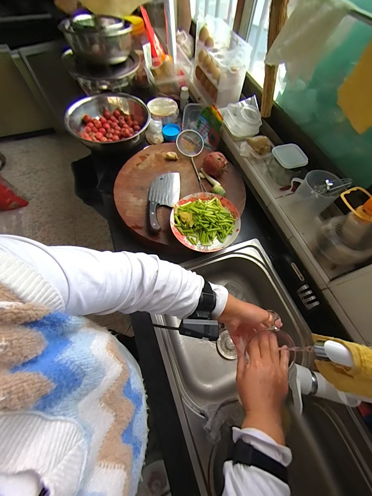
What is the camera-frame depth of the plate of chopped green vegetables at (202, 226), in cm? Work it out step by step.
Edges: (169, 222), (241, 222)
Actual span across the view ≈ 20.8 cm
Span in pixels = 241 - 169 = 72 px
Focal length ≈ 200 px
Distance = focal length × actual span / span in pixels = 200 × 20.8 / 72 = 57.8 cm
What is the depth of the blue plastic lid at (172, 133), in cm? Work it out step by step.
Edges: (171, 123), (171, 142)
Actual span across the view ≈ 7.9 cm
Span in pixels = 142 - 123 = 19 px
Distance = focal length × actual span / span in pixels = 200 × 7.9 / 19 = 83.2 cm
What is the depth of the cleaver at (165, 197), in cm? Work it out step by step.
Edges: (160, 174), (157, 234)
Actual span across the view ≈ 18.7 cm
Span in pixels = √((160 - 157)² + (234 - 174)²) = 60 px
Distance = focal length × actual span / span in pixels = 200 × 18.7 / 60 = 62.3 cm
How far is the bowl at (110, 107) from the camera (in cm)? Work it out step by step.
Edges: (63, 121), (149, 121)
Actual span across the view ≈ 32.6 cm
Span in pixels = 149 - 63 = 86 px
Distance = focal length × actual span / span in pixels = 200 × 32.6 / 86 = 75.8 cm
